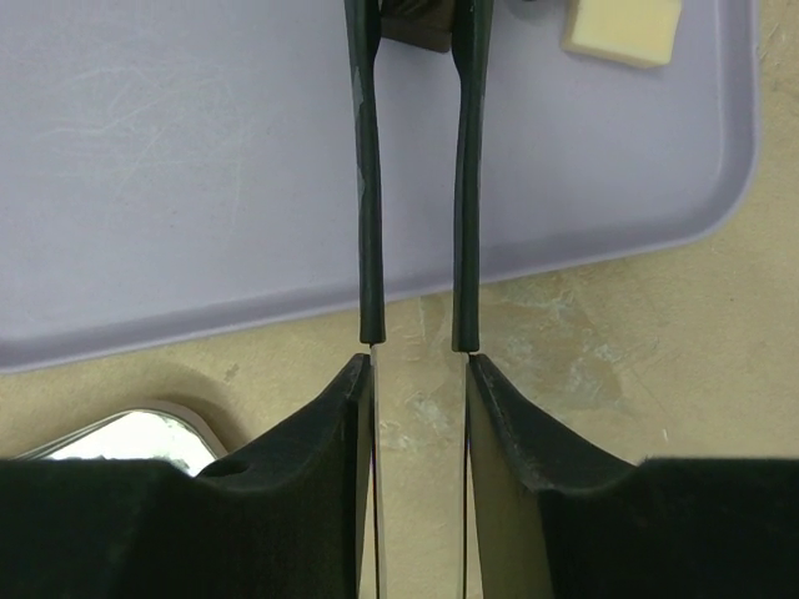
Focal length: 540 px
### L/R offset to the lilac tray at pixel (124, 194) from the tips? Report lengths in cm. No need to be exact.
10 cm left

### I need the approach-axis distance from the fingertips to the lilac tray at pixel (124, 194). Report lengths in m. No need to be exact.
roughly 0.06 m

